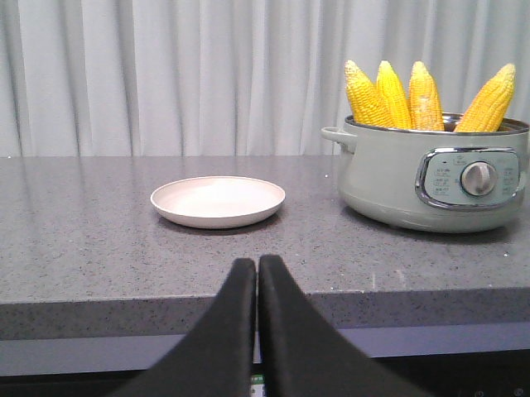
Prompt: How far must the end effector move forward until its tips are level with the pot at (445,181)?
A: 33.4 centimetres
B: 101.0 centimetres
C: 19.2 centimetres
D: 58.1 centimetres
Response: A

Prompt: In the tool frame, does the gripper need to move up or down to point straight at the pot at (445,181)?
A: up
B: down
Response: B

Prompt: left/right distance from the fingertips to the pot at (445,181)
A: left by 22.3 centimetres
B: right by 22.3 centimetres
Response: B

